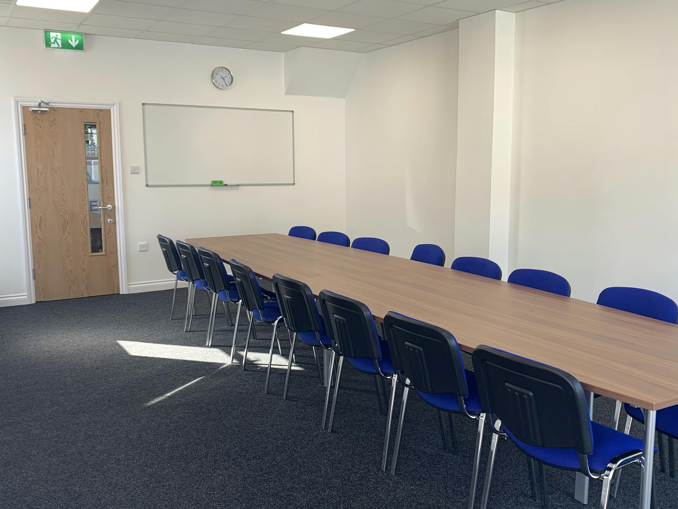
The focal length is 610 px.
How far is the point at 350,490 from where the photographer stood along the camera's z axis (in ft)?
9.62

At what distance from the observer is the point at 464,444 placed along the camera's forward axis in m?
3.41

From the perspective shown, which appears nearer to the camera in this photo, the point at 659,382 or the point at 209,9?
the point at 659,382

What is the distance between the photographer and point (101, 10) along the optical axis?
6.17 m

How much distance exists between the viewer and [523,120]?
20.0ft

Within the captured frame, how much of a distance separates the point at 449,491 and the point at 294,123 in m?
6.63

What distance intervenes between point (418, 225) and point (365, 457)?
4810 mm

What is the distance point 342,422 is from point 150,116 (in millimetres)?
5400

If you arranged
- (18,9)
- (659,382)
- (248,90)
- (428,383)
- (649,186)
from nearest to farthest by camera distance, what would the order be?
(659,382) → (428,383) → (649,186) → (18,9) → (248,90)

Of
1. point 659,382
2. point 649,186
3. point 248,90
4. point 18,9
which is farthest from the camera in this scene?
point 248,90

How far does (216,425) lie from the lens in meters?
3.73

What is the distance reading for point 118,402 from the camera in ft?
13.6

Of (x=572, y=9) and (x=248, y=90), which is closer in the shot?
(x=572, y=9)

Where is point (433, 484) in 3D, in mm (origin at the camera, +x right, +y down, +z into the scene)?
(467, 1130, 2976)

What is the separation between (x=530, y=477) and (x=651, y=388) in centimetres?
100

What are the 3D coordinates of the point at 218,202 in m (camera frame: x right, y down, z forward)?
(-1.61, -0.70, 8.34)

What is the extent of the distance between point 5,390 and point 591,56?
17.8ft

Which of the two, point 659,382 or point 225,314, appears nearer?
point 659,382

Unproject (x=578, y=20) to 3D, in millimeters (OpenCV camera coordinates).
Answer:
(2169, -2116, 5491)

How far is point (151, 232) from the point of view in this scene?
7.94 metres

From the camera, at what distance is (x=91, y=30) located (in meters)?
7.08

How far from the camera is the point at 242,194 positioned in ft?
27.9

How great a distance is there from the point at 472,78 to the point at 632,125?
1.78 metres
